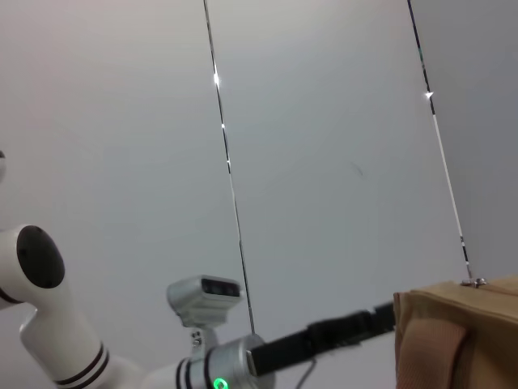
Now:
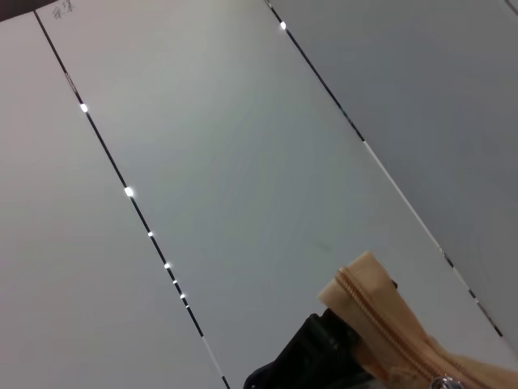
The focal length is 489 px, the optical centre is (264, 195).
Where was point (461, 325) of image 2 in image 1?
[447, 278]
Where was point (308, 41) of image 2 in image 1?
out of view
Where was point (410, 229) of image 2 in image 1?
[438, 186]
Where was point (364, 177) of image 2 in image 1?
[417, 128]
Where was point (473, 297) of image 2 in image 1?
[466, 260]
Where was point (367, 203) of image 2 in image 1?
[411, 151]
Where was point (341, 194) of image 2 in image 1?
[391, 134]
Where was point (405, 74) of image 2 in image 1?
[499, 45]
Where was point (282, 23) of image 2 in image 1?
out of view
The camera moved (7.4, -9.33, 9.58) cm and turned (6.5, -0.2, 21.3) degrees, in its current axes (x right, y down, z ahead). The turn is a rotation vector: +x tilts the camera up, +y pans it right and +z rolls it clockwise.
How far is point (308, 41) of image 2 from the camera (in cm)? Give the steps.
Match in image 1: out of view, so can't triangulate
Estimated depth ≈ 91.9 cm
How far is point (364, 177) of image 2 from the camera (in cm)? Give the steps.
Match in image 1: (417, 128)
Lens distortion: small
Corrected for the turn = (417, 128) rotated by (-6.5, 0.2, -21.3) degrees = (392, 132)
Disparity in y = 132 − 177 = -45 px
Pixels from centre = 132 − 195 = -63 px
Depth = (focal length × move down − pixels from centre × move ahead) ÷ disparity = (489 × (-9.33) − (-63) × 9.58) ÷ (-45) = (-4562.37 − (-603.54)) ÷ (-45) = -3958.83 ÷ (-45) = 88.0 cm
